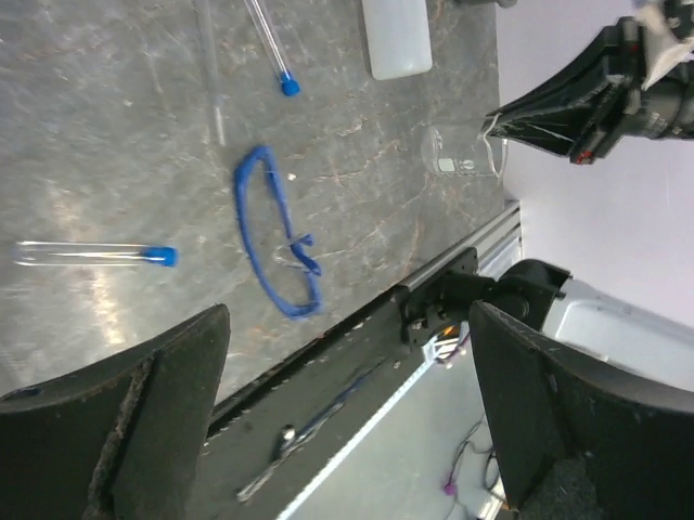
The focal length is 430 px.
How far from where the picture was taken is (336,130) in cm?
39.5

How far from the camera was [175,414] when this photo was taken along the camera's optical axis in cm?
10.5

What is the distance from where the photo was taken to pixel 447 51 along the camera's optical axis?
536 mm

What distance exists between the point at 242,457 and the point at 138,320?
0.149m

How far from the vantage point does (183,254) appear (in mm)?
290

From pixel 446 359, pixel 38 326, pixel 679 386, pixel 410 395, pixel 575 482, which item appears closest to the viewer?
pixel 575 482

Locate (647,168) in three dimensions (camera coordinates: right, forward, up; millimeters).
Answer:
(443, 632, 140)

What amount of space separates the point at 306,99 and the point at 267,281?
15.9 cm

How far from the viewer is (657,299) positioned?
0.698m

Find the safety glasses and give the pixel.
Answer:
(270, 232)

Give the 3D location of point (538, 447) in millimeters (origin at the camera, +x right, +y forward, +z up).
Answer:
(42, 95, -42)

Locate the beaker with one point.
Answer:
[460,152]

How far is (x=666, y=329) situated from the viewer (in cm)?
40.8

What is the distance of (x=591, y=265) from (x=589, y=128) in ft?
1.547

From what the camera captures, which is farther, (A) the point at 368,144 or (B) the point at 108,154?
(A) the point at 368,144

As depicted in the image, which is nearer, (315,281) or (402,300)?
(315,281)

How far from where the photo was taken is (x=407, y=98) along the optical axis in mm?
477

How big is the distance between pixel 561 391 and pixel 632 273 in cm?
75.4

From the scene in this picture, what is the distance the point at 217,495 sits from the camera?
32.7 centimetres
